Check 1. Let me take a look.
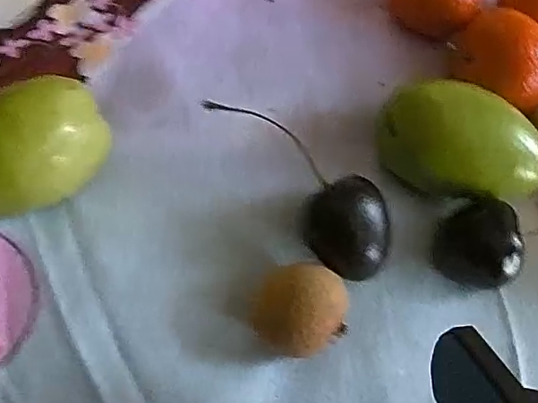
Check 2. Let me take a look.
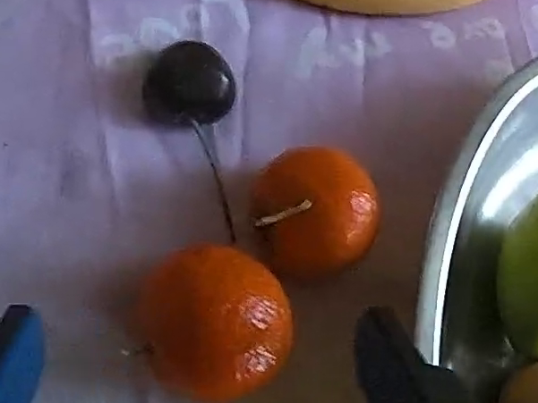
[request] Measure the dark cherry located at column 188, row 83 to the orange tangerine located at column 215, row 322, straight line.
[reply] 0.071 meters.
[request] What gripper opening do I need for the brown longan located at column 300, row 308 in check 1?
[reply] 0.026 meters.
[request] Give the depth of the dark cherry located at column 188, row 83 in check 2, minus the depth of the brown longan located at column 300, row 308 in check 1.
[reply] 0.026 meters.
